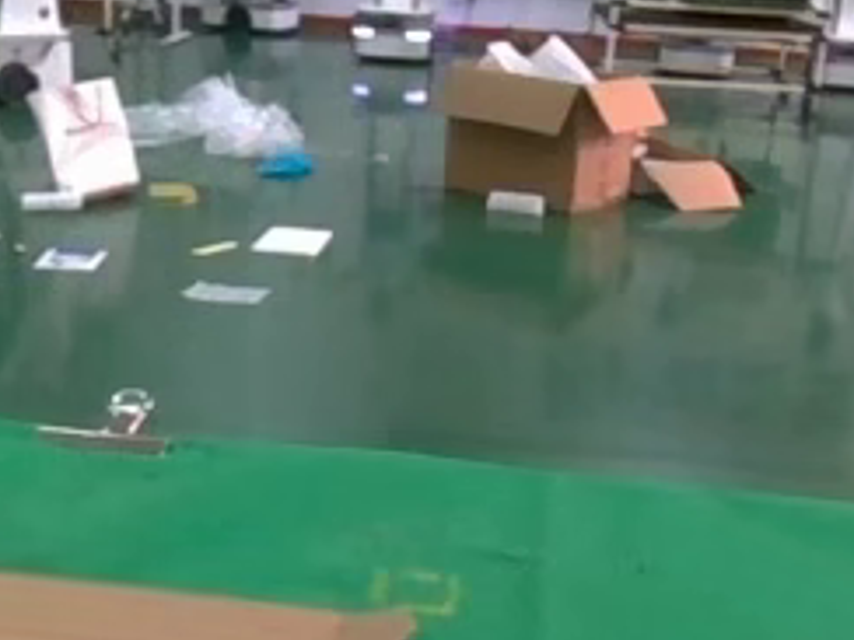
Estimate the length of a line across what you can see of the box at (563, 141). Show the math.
True span ≈ 55.7 cm
Edges: (450, 132), (635, 147)
Apparent span = sqrt((635 - 450)^2 + (147 - 132)^2) = 186 px
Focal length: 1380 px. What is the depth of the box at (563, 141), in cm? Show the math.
Depth = focal length * true span / apparent span = 1380 * 55.7 / 186 = 413.3 cm
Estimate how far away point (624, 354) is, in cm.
313.8
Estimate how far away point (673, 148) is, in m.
4.560
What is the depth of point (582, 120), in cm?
395.8
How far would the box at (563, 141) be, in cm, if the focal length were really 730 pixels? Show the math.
Depth = focal length * true span / apparent span = 730 * 55.7 / 186 = 218.6 cm
